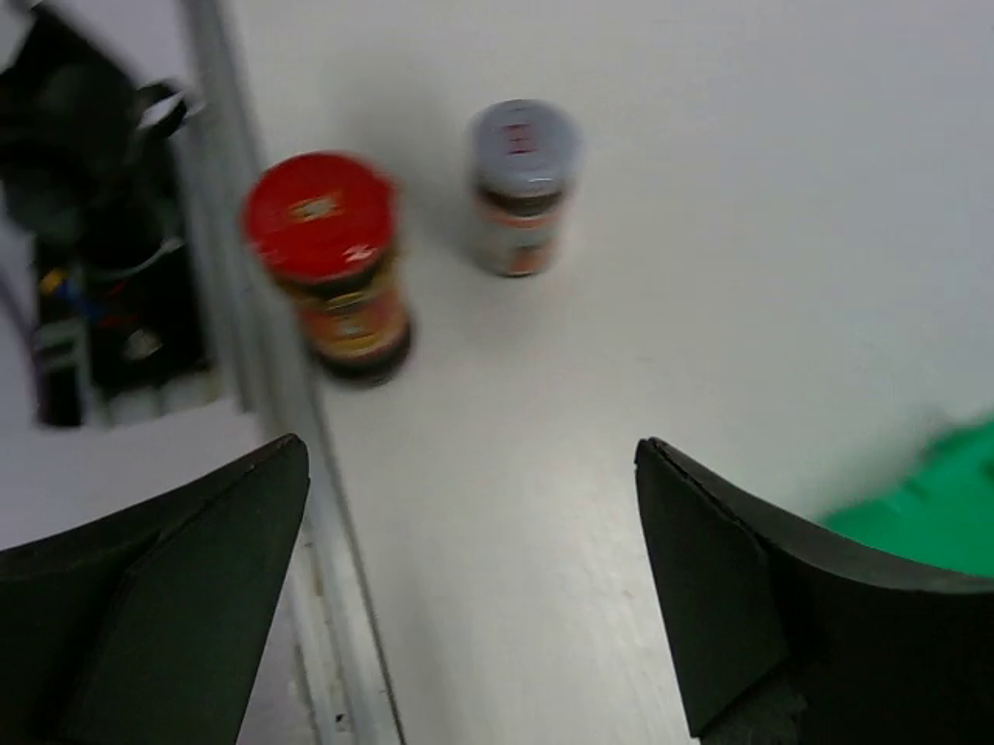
Width of the grey-lidded jar at (525, 143) please. A rough figure will do. Reply in plain English.
=> In reality, the grey-lidded jar at (525, 143) is 5 cm wide.
From the camera's point of view, which is nearer: the small jar at (319, 210) or the grey-lidded jar at (525, 143)? Reply in plain English.
=> Comparing the small jar at (319, 210) and the grey-lidded jar at (525, 143), the smaller distance from the camera belongs to the small jar.
Looking at this picture, how long is the grey-lidded jar at (525, 143)? A rough figure will do. Reply in plain English.
=> The maximum extent of the grey-lidded jar at (525, 143) is roughly 11 cm.
What's the grasp width for the small jar at (319, 210)? A rough figure will do. Reply in plain English.
=> From the image, the width of the small jar at (319, 210) is estimated at 6 cm.
